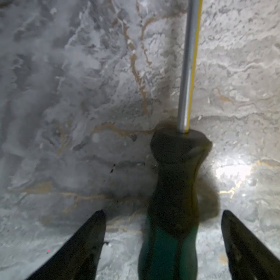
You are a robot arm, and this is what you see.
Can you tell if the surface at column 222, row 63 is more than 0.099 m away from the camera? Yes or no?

no

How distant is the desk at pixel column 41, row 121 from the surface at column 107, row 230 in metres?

around 0.073 m

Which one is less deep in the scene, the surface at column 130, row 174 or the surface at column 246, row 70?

the surface at column 246, row 70

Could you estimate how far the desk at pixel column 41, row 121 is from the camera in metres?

around 0.094 m

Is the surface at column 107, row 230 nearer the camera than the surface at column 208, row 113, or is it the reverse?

the surface at column 208, row 113

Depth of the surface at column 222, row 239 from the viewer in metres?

around 0.100 m

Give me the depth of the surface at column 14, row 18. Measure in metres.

around 0.083 m

